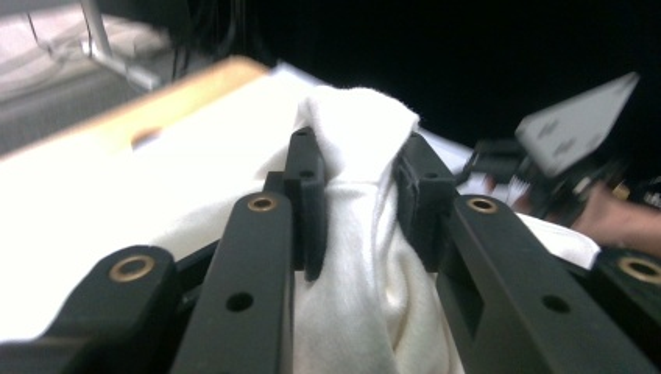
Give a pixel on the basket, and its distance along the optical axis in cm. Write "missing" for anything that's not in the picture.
missing
